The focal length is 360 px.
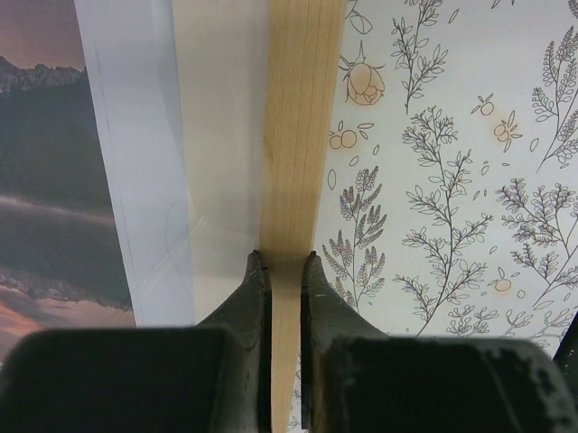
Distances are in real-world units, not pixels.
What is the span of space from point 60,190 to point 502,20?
235 mm

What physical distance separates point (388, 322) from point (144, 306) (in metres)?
0.163

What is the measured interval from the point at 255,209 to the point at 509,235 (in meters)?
0.140

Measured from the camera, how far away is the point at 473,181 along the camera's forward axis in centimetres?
17.9

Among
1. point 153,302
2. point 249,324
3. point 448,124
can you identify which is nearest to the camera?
point 249,324

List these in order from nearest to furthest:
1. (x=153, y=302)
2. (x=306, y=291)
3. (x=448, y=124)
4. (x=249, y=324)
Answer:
(x=249, y=324), (x=306, y=291), (x=448, y=124), (x=153, y=302)

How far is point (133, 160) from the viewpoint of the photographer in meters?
0.187

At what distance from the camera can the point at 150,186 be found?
194 mm

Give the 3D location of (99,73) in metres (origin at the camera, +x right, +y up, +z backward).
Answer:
(-0.093, 0.069, -0.168)

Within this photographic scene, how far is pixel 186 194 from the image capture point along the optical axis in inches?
7.66

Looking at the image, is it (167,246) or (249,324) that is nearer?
(249,324)

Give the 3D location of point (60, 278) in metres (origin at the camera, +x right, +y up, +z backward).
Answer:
(-0.152, -0.040, -0.229)

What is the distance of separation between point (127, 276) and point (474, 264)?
0.212 meters

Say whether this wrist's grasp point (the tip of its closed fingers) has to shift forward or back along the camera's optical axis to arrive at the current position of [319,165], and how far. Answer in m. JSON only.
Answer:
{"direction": "back", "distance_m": 0.023}

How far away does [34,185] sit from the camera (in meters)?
0.198

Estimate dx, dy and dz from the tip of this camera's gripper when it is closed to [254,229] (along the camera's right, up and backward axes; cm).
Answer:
(-2.1, 1.3, -5.4)

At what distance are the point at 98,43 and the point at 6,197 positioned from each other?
11.1 centimetres

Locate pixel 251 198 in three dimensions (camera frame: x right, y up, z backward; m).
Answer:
(-0.023, 0.010, -0.194)

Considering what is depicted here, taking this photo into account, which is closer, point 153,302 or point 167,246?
point 167,246

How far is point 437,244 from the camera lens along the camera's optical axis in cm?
19.9

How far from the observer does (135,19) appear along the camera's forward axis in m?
0.155

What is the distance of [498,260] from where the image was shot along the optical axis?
0.200 m

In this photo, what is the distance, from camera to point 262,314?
8.8 cm

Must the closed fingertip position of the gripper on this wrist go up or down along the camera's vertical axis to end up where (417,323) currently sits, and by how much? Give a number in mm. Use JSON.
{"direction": "down", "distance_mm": 49}

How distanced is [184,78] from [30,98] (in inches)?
3.23

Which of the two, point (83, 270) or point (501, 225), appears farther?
point (83, 270)

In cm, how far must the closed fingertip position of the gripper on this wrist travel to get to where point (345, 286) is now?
8.1
